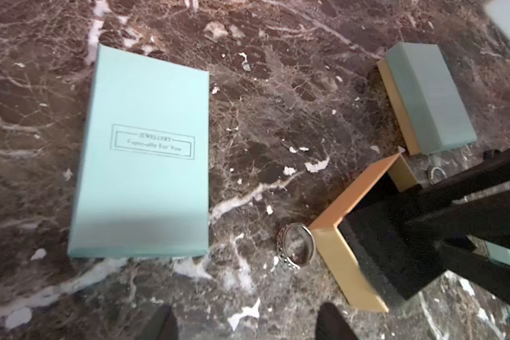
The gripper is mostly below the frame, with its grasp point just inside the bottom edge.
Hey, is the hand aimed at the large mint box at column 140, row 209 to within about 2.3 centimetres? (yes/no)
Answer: No.
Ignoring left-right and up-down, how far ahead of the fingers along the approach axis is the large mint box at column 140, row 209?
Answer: 4.0 centimetres.
